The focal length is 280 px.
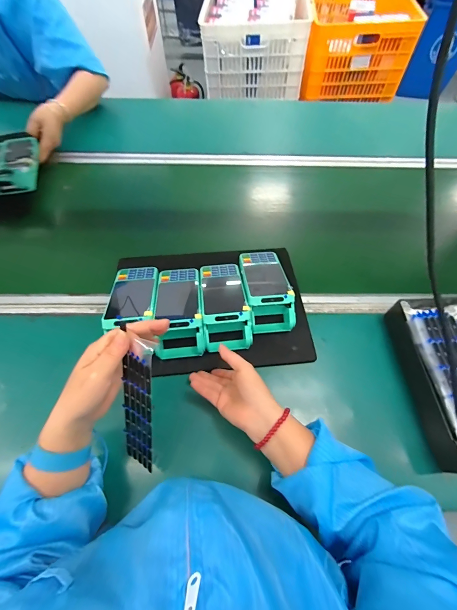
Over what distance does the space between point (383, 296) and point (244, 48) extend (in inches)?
50.18

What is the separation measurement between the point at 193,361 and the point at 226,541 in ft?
0.823

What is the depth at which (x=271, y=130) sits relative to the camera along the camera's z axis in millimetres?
1309

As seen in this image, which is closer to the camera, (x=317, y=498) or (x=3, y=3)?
(x=317, y=498)

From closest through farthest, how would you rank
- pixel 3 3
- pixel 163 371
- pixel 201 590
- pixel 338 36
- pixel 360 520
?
pixel 201 590 → pixel 360 520 → pixel 163 371 → pixel 3 3 → pixel 338 36

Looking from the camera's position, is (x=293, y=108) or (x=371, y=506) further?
(x=293, y=108)

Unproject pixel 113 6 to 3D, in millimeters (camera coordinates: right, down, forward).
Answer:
(-440, -1141, 1079)

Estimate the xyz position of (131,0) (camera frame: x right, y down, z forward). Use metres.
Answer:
(-0.385, -1.210, 1.121)

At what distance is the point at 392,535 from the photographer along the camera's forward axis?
0.249 m

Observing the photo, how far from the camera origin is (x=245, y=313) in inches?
17.10

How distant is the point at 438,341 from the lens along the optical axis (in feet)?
1.347

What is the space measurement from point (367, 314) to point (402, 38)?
143.7cm

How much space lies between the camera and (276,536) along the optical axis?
9.49 inches

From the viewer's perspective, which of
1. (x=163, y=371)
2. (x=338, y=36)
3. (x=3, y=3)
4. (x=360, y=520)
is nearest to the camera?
(x=360, y=520)

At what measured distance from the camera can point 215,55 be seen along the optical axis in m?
1.202

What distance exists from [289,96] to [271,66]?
14.5cm

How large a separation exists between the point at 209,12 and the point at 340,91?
0.685 meters

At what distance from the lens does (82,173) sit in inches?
27.99

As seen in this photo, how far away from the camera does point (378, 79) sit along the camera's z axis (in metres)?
1.310

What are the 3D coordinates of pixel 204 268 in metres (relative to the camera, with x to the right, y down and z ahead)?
(-0.046, -0.068, 0.529)

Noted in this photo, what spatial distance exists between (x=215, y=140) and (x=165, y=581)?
4.688ft

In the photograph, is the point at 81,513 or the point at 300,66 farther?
the point at 300,66

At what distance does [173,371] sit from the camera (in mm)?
452
